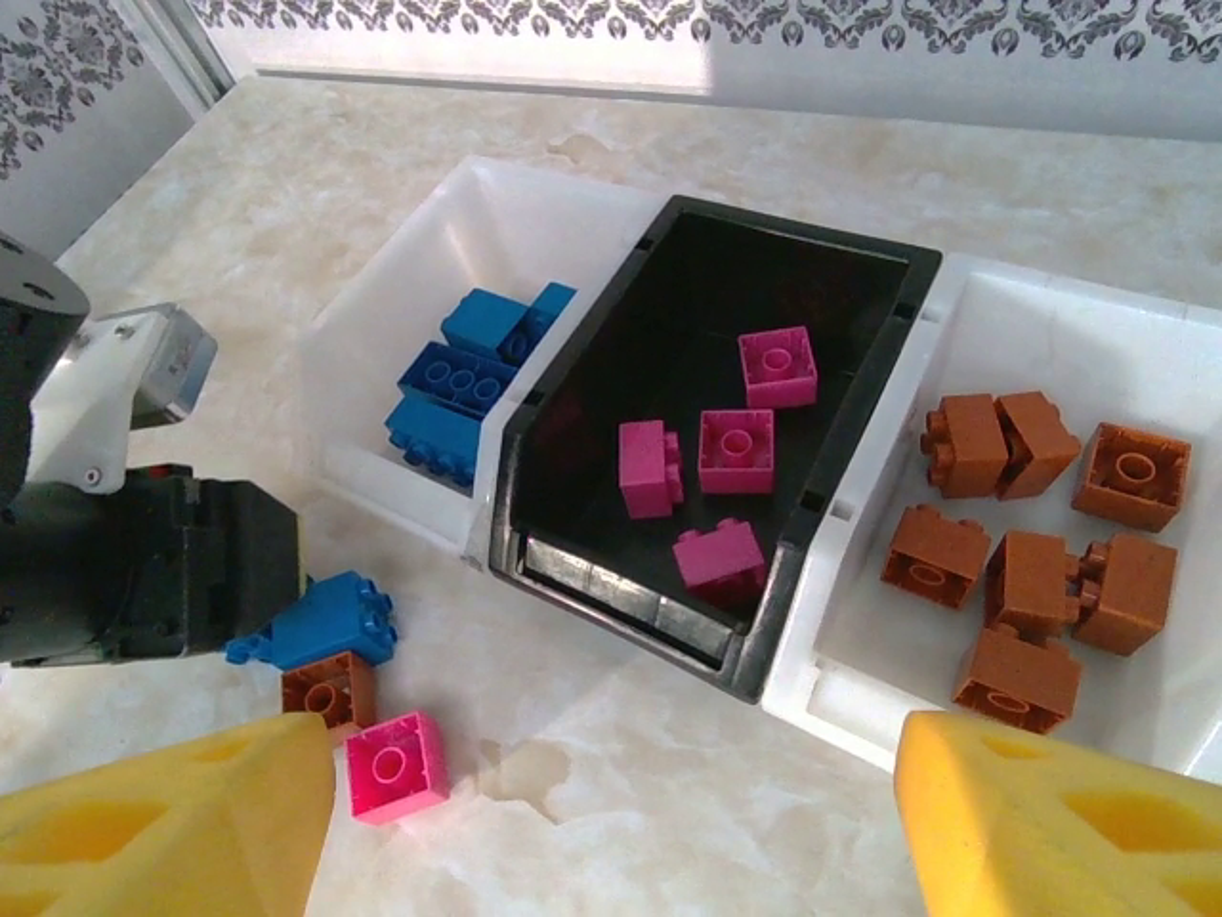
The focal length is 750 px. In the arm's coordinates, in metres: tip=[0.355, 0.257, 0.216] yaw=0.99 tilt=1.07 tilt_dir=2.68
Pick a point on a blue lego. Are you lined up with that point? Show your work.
Blue lego: pixel (325, 621)
Going straight down, the gripper lands at: (740, 900)
Error right in the image ≈ -0.159 m
Error up in the image ≈ 0.102 m
Image right, in the arm's axes = (cos(yaw), sin(yaw)) = (cos(0.99), sin(0.99)) = (0.549, 0.836)
Image up, in the arm's axes = (-sin(yaw), cos(yaw)) = (-0.836, 0.549)
Move = error right × image right + error up × image up = -0.159 × (0.549, 0.836) + 0.102 × (-0.836, 0.549) = (-0.173, -0.077) m
Goal = tip + move = (0.355, 0.257) + (-0.173, -0.077) = (0.182, 0.180) m
Length of the move = √((-0.173)² + (-0.077)²) = 0.189 m
Lined up (within 0.02 m)? 0.189 ≥ 0.02, so no
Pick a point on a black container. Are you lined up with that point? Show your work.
Black container: pixel (632, 593)
Going straight down, the gripper lands at: (740, 900)
Error right in the image ≈ -0.027 m
Error up in the image ≈ 0.097 m
Image right, in the arm's axes = (cos(yaw), sin(yaw)) = (cos(0.99), sin(0.99)) = (0.549, 0.836)
Image up, in the arm's axes = (-sin(yaw), cos(yaw)) = (-0.836, 0.549)
Move = error right × image right + error up × image up = -0.027 × (0.549, 0.836) + 0.097 × (-0.836, 0.549) = (-0.096, 0.031) m
Goal = tip + move = (0.355, 0.257) + (-0.096, 0.031) = (0.259, 0.288) m
Length of the move = √((-0.096)² + 0.031²) = 0.101 m
Lined up (within 0.02 m)? 0.101 ≥ 0.02, so no
